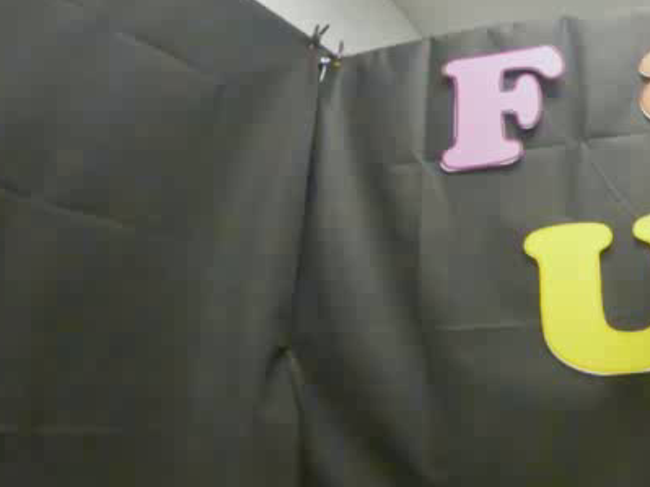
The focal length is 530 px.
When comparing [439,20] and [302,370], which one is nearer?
[302,370]

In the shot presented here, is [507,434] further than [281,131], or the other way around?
[281,131]

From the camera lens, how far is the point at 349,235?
114.3cm

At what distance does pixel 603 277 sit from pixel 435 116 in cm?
59.4

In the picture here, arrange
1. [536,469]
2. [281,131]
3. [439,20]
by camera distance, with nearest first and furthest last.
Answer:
[536,469], [281,131], [439,20]

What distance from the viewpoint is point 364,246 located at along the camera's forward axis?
3.672 ft

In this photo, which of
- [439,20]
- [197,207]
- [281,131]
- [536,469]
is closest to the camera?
[536,469]

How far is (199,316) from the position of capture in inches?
37.75

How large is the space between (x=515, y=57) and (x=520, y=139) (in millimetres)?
264

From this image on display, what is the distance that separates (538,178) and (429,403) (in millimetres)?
566

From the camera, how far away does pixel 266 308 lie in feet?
3.614

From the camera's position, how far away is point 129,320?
2.756 ft

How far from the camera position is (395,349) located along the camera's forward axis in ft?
3.334

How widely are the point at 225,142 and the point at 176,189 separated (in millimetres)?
187

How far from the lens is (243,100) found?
3.813 ft

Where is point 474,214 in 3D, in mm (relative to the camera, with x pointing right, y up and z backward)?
(309, 70, -1043)

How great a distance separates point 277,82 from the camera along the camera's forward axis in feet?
4.154

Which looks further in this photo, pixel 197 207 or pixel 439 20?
pixel 439 20

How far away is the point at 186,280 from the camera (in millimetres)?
958

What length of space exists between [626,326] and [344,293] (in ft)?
1.891

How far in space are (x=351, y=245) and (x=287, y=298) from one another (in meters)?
0.196

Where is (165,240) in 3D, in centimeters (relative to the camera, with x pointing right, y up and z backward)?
(-30.2, 0.7, -93.8)

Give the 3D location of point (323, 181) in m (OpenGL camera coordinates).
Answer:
(-0.008, 0.164, -1.241)
